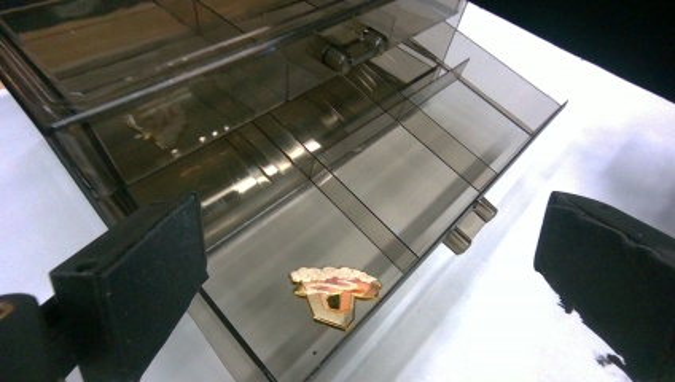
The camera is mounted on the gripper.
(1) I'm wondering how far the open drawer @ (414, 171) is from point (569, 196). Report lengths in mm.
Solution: Around 157 mm.
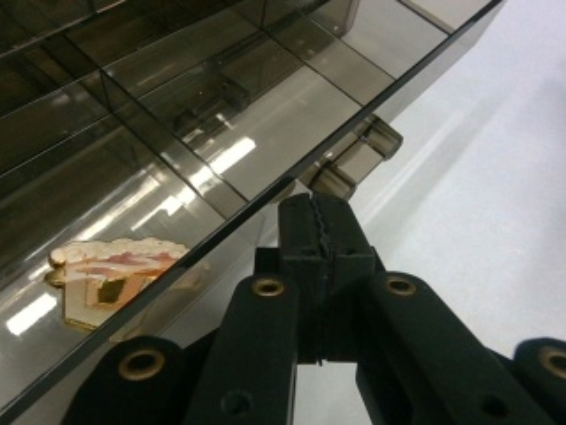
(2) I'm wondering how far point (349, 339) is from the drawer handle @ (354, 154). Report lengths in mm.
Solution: Around 57 mm.
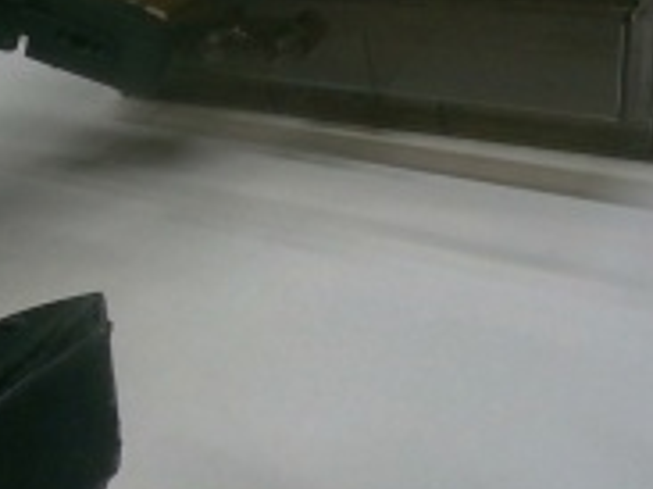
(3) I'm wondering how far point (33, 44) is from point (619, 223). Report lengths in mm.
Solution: Around 176 mm.
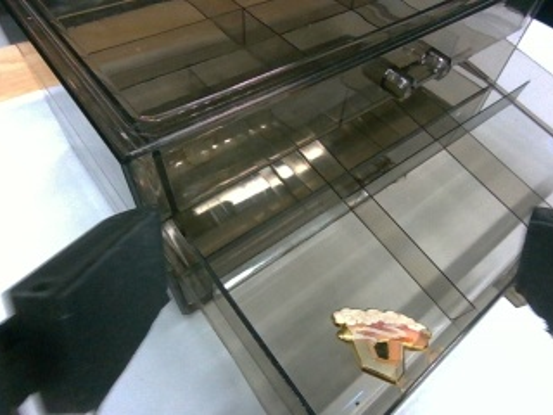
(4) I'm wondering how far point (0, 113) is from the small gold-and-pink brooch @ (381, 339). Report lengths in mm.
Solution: Around 259 mm.
